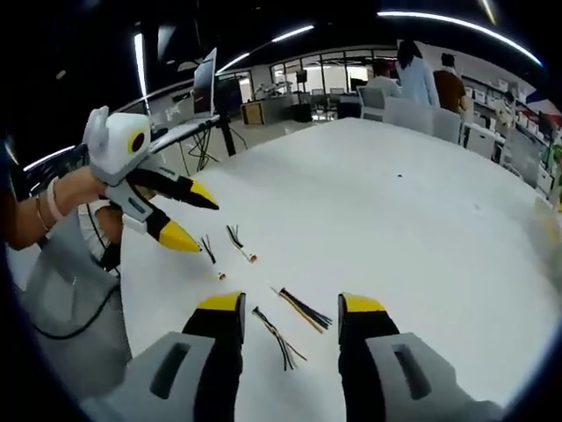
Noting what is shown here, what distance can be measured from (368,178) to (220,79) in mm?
6049

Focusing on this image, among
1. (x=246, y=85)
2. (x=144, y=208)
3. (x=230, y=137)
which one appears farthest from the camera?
(x=246, y=85)

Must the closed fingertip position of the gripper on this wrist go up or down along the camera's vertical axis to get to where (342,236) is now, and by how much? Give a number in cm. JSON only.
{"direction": "up", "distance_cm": 2.2}

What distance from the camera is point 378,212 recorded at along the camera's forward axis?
0.284m

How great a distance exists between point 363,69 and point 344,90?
0.835 m

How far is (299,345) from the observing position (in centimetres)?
14.9

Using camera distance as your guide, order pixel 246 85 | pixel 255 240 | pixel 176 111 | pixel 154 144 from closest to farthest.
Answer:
1. pixel 255 240
2. pixel 154 144
3. pixel 176 111
4. pixel 246 85

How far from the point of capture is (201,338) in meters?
0.060

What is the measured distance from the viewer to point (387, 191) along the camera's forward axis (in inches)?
12.88

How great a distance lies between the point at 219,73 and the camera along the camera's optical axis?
13.974 feet

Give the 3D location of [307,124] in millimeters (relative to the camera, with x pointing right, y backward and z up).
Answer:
(463, -3871, 2048)

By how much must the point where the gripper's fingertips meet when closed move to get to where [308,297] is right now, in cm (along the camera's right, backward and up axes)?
(1.2, -6.4, -3.8)

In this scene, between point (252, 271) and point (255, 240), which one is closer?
point (252, 271)

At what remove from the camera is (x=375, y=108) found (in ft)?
6.651

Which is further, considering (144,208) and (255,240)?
(255,240)

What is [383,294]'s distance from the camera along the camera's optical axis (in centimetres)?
17.6

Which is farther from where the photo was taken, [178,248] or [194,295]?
[194,295]

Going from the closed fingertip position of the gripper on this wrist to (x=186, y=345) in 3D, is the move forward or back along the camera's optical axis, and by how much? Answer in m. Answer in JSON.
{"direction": "back", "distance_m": 0.075}

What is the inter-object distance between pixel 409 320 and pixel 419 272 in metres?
0.069

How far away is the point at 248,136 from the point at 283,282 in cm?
396.2

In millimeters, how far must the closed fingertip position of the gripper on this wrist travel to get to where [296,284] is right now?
84

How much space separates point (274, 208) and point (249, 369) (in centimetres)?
25.7

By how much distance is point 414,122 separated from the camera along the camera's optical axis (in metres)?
0.703

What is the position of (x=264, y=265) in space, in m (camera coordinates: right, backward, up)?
(-0.030, -0.236, -0.067)

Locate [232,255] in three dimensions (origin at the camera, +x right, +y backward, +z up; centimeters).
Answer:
(-8.0, -25.5, -6.0)

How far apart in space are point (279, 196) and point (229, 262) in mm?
167

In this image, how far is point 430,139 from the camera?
1.947 ft
